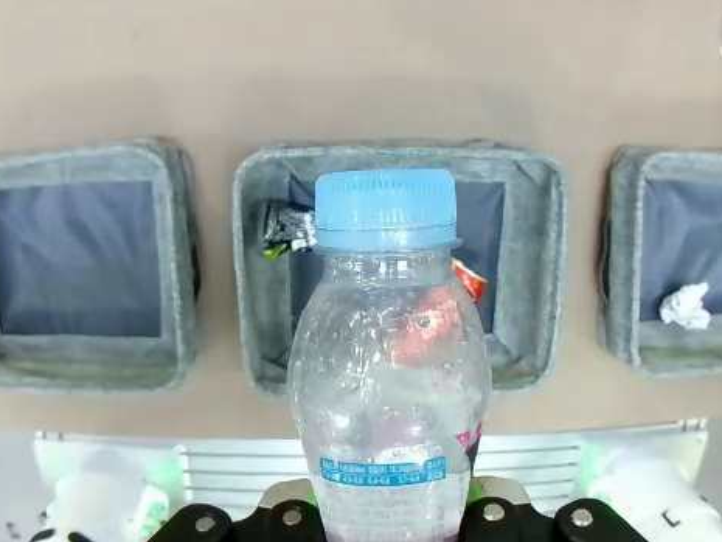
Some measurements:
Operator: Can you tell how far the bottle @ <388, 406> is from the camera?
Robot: 0.097 metres
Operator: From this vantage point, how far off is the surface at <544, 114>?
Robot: 0.523 metres
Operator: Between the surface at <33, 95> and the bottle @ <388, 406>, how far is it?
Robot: 0.563 metres
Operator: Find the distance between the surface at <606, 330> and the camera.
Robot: 0.555 metres
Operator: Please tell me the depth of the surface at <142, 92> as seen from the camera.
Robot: 0.502 metres
